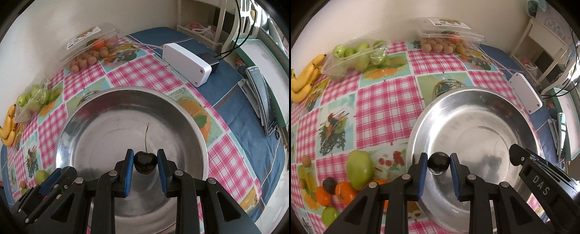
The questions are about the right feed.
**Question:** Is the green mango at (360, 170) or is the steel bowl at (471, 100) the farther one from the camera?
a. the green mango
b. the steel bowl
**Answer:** b

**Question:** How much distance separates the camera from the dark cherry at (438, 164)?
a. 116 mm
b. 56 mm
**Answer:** a

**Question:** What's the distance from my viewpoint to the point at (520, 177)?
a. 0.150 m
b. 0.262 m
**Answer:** a

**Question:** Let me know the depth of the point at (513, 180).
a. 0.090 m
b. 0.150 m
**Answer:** b

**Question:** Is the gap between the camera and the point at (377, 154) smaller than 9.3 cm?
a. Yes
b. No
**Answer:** b

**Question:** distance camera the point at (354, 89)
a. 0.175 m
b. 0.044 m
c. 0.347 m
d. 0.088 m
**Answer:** a

